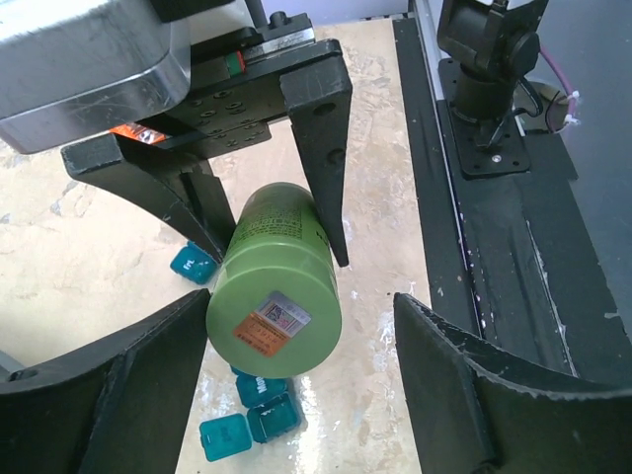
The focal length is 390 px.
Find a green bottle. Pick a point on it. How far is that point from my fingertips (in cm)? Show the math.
Where the fingertips would meet: pixel (301, 303), depth: about 14.8 cm
Green bottle: pixel (273, 316), depth: about 13.9 cm
Ahead = object depth - fingertip depth = 13.9 - 14.8 = -0.9 cm
Right of the fingertips: about -1.0 cm
Down from the fingertips: about 0.3 cm
Straight-line distance = sqrt(ahead^2 + right^2 + down^2) = sqrt((-0.9)^2 + (-1.0)^2 + 0.3^2) = 1.4 cm
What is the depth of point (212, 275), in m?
0.403
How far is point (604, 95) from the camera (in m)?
0.444
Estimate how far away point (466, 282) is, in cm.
36.8
